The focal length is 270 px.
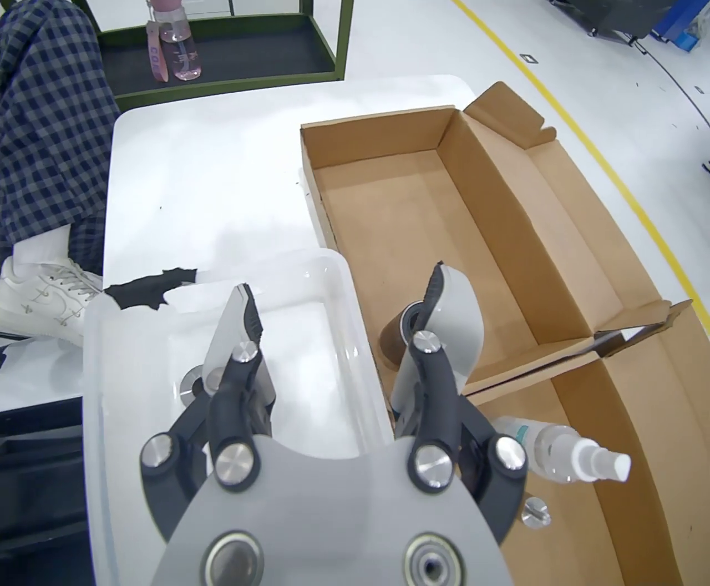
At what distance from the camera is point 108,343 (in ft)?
0.657

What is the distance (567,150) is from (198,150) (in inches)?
73.35

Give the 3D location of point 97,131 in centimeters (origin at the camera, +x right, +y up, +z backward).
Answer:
(-38.6, 23.9, -39.0)

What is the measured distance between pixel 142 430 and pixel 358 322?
23.4 centimetres

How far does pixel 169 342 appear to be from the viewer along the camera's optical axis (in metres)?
0.274

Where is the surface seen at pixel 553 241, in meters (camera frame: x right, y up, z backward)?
(0.234, 0.046, -0.282)

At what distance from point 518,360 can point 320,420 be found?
8.07 inches

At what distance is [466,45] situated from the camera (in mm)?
1691

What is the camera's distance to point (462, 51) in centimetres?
165.3

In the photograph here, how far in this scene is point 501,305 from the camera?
1.026 feet

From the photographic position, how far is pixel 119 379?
257 millimetres

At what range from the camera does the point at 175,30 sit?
59.6cm

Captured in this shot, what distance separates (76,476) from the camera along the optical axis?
0.453m

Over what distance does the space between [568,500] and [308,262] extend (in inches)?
14.02

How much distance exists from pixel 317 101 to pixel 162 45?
0.551m

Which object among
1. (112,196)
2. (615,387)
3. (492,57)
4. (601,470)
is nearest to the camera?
(601,470)

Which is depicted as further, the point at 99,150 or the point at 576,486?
the point at 99,150

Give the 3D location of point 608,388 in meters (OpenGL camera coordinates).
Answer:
(0.249, -0.099, -0.227)

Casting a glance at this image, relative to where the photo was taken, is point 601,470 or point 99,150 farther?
point 99,150

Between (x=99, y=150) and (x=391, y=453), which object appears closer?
(x=391, y=453)

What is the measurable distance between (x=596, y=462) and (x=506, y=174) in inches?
11.60

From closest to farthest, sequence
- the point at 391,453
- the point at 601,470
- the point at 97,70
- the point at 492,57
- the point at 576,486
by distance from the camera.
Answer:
1. the point at 391,453
2. the point at 601,470
3. the point at 576,486
4. the point at 97,70
5. the point at 492,57

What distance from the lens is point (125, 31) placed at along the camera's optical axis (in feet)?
2.262
